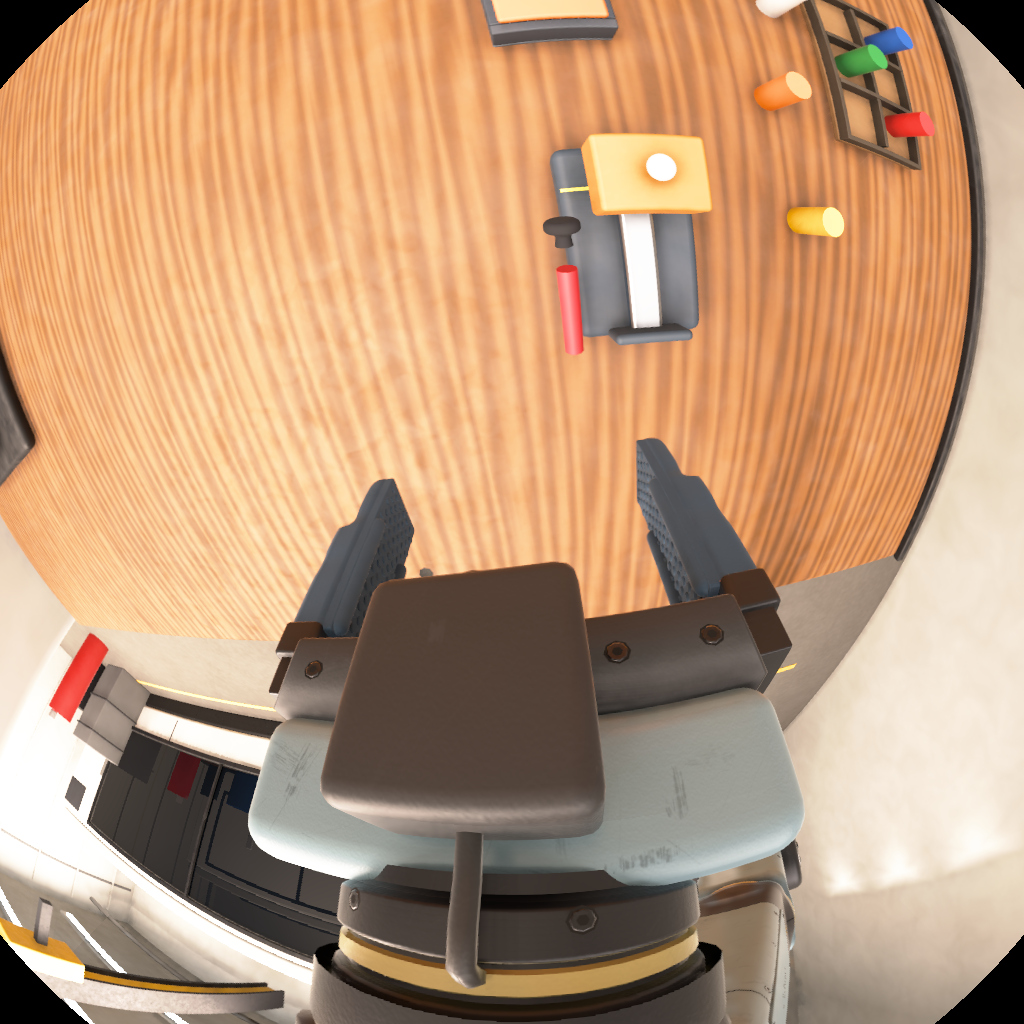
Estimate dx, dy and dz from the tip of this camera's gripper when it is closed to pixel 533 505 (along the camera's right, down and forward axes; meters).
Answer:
(0.024, 0.002, 0.325)

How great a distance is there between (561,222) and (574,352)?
112mm

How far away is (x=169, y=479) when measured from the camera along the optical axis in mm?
456

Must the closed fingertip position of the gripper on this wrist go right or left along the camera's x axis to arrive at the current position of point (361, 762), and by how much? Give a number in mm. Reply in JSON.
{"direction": "left", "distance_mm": 19}

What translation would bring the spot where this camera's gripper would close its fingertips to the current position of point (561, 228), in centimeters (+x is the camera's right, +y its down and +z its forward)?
(3.0, -17.5, 5.6)

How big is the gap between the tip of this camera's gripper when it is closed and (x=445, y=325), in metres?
0.269

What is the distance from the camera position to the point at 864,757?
6.938 feet

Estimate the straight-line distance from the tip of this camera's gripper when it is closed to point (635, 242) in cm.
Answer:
25.8

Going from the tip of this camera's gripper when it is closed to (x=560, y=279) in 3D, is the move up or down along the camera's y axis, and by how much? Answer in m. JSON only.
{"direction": "up", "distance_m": 0.158}

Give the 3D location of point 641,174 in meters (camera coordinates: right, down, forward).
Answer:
(0.086, -0.225, 0.190)

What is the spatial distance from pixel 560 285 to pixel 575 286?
1.1cm

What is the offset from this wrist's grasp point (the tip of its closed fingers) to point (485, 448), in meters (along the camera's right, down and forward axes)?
(-0.031, -0.060, 0.279)

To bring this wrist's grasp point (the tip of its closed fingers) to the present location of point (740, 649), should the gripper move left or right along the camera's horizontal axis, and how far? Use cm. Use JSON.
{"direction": "right", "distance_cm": 3.8}

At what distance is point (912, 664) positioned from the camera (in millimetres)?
1757

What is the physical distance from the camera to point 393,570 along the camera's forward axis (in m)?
0.142

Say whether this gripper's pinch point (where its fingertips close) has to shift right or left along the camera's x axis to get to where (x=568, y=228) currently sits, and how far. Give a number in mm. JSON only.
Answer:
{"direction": "right", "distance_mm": 35}

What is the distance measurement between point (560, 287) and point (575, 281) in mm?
12

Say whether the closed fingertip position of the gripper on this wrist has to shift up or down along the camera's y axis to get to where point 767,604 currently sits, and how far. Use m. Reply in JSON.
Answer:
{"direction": "down", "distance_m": 0.030}

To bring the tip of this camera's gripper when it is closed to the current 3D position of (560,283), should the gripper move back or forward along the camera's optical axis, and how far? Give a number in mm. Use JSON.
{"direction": "forward", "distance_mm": 99}

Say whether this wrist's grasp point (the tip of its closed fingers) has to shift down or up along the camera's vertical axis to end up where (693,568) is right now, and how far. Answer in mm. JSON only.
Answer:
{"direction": "down", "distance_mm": 24}
